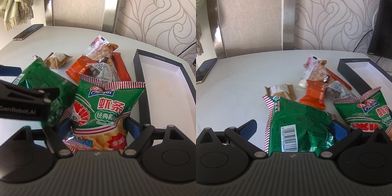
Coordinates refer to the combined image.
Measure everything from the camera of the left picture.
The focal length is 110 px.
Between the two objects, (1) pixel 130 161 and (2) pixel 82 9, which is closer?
(1) pixel 130 161

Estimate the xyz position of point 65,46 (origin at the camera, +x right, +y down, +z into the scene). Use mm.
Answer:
(-107, -169, 327)

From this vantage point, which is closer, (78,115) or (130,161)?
(130,161)

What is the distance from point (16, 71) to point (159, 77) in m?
0.353

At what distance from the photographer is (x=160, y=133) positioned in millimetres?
81

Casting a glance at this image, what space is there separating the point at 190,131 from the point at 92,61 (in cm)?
29.3

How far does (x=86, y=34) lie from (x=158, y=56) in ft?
0.922

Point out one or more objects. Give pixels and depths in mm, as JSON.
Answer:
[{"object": "dark box", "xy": [139, 72], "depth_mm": 240}, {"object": "long red-orange bar", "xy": [120, 66], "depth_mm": 270}, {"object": "printed nut pouch", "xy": [103, 70], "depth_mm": 208}, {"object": "shrimp chips bag", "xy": [103, 108], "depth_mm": 119}]

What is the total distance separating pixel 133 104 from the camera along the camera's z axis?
13.3 cm

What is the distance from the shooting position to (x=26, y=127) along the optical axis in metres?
0.078

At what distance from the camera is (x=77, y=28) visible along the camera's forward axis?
1.380ft

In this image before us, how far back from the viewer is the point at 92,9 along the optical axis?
1.291 feet

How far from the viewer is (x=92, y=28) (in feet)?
1.559

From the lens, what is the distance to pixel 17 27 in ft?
1.382

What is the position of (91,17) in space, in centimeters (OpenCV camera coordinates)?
(-2.9, -37.7, 43.2)

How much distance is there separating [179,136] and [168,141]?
15 millimetres

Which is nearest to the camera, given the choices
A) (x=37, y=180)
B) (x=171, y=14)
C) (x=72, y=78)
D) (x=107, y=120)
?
(x=37, y=180)

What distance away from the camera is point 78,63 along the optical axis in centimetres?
23.5
